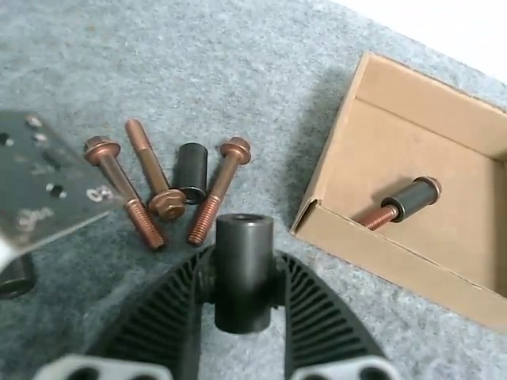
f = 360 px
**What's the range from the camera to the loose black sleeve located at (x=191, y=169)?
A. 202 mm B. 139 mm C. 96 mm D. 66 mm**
A. 202 mm

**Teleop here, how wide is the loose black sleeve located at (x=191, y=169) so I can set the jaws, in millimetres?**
20 mm

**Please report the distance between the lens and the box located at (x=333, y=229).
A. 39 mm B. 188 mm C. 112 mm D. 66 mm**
B. 188 mm

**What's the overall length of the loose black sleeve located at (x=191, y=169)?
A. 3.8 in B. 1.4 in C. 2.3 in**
B. 1.4 in

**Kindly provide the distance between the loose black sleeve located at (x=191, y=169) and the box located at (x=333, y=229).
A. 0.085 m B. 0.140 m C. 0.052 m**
A. 0.085 m

